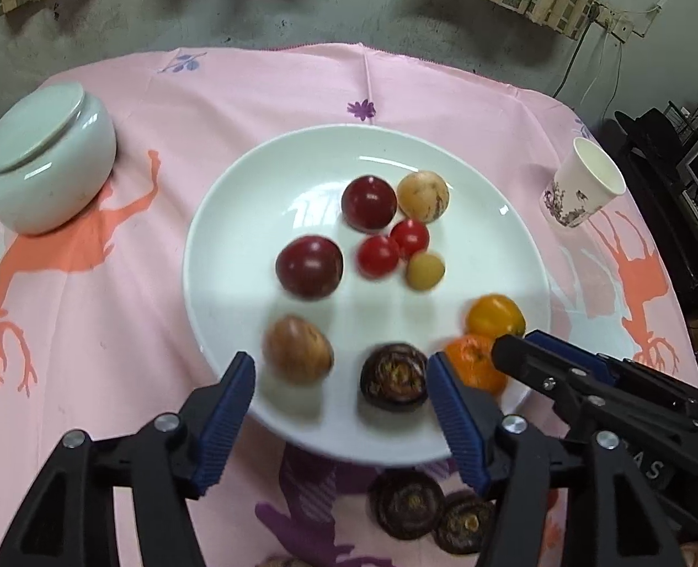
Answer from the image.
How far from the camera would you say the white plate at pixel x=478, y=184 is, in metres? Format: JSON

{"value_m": 0.27}

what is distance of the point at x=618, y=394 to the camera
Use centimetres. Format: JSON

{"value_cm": 9}

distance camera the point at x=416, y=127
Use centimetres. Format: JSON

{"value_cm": 32}

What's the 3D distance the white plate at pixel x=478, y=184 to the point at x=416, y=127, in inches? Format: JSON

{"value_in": 4}

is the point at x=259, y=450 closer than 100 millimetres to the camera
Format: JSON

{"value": false}

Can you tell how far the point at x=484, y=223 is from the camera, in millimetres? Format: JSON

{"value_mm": 271}

